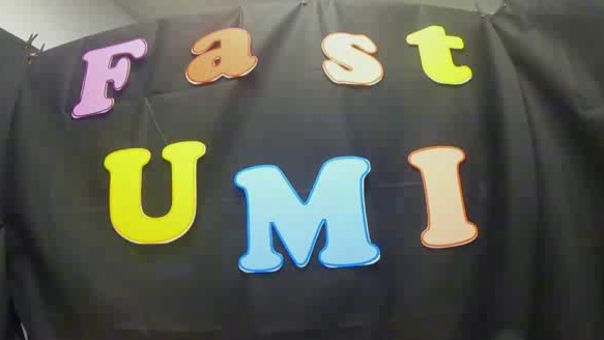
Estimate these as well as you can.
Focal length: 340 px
* **the point at 130,35 depth beyond the point at 245,140:** 20.4 cm
* **the point at 102,203 depth beyond the point at 493,308:** 15.5 cm
* **distance between the point at 102,203 and the point at 45,151:** 38.9 cm
* **the point at 312,67 camera depth:** 100.7 cm
* **the point at 45,151 z distance from camera:** 100.2 cm
* **the point at 245,140 ↔ the point at 312,67 distance:** 33.0 cm
* **distance the point at 493,308 to the point at 41,188:** 153.7 cm
* **the point at 41,188 camera depth:** 95.3 cm
